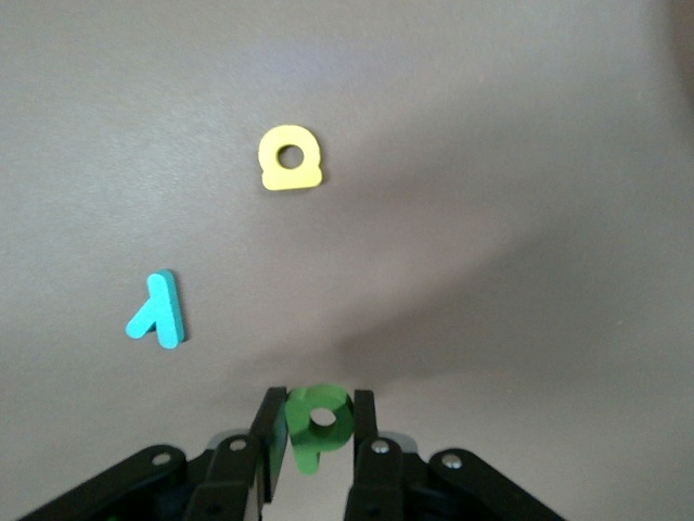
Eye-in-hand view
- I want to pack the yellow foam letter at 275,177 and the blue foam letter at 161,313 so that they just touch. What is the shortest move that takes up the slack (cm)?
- 5.7 centimeters
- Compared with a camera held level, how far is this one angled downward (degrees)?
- 78°
